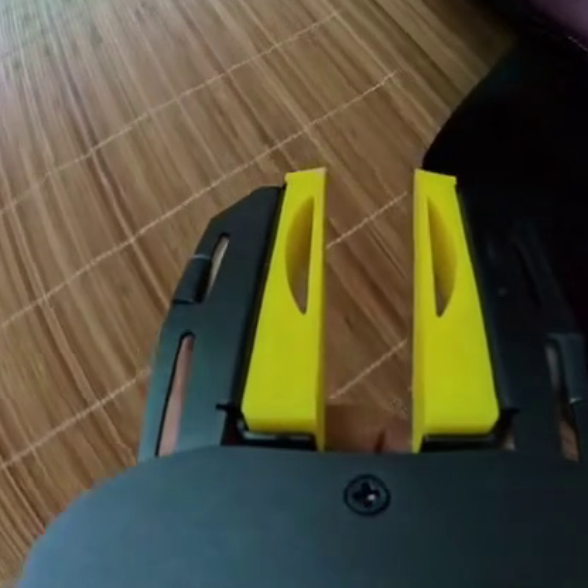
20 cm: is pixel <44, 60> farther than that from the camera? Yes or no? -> Yes
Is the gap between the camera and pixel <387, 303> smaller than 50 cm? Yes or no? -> Yes
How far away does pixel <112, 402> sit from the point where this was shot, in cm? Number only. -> 24.9
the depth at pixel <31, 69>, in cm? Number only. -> 27.4
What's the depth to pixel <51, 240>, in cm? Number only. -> 26.0
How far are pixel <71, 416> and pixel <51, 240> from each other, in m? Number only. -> 0.118
